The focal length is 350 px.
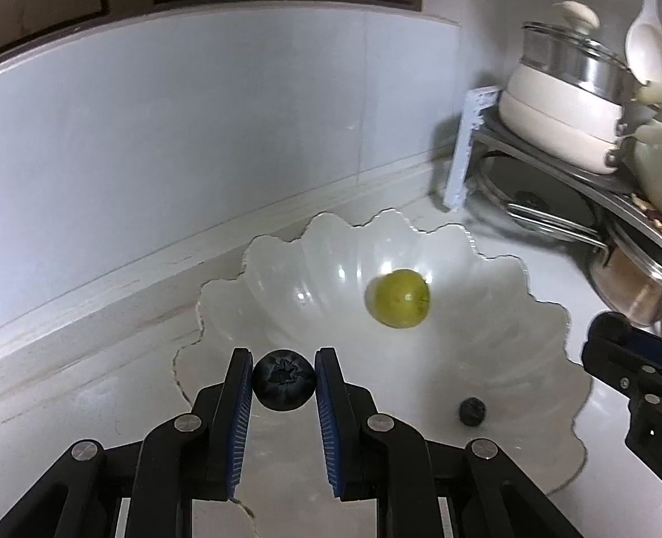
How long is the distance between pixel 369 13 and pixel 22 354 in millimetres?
444

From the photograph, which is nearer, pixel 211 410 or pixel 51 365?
pixel 211 410

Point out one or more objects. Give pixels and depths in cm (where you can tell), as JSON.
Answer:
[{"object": "green grape", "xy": [398, 297], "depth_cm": 26.8}, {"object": "white scalloped glass bowl", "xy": [501, 282]}, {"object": "blueberry", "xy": [284, 381], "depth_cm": 11.0}]

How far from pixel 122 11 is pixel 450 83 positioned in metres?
0.40

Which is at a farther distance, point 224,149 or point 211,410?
point 224,149

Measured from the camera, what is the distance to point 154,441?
0.211 ft

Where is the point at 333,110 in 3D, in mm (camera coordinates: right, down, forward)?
(6, -152, 308)

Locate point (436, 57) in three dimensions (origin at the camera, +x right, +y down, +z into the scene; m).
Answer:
(0.139, -0.259, 0.355)

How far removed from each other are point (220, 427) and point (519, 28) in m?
0.70

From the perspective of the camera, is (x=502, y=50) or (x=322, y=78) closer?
(x=322, y=78)

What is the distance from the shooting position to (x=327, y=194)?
366 mm

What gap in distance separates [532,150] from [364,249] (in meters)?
0.23

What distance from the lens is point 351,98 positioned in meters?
0.31

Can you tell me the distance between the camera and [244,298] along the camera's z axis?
9.77 inches

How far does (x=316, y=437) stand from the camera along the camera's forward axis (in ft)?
0.71

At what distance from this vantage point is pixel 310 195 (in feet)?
1.15

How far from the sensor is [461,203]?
0.45m

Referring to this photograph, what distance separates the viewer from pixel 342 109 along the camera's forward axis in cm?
31.3
